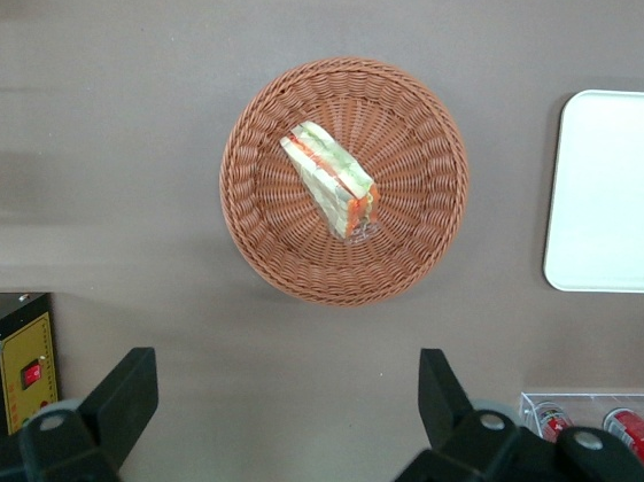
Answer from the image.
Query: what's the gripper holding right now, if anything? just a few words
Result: nothing, it's empty
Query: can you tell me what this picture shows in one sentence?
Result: a wrapped sandwich sits in a round wicker basket on a grey surface, with a white tray to the right, red cans in a clear container at the bottom right, a yellow and black box with a red switch at the left, and black gripper fingers at the bottom.
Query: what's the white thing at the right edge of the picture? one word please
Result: tray
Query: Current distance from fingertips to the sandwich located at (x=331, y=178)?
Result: roughly 0.315 metres
